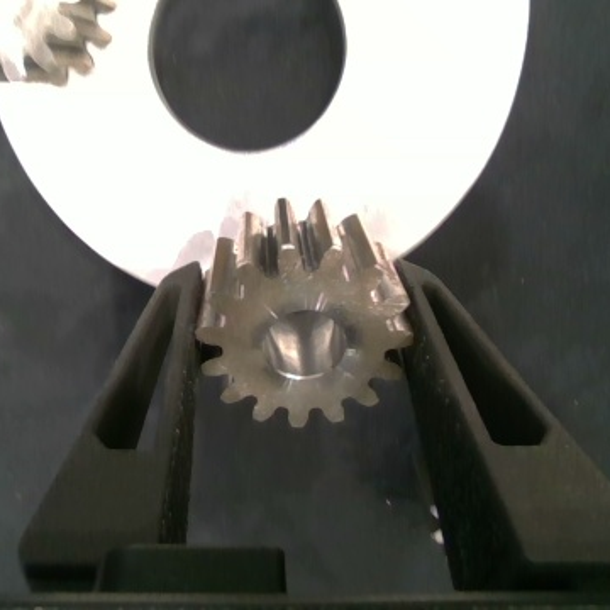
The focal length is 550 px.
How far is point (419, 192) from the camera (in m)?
0.145
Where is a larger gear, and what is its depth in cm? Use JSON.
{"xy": [307, 302], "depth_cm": 10.1}
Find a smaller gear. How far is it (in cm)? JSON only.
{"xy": [12, 39], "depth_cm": 11.1}
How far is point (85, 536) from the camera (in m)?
0.065
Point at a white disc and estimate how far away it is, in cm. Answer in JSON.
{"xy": [144, 187], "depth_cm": 15.1}
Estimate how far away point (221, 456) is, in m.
0.192
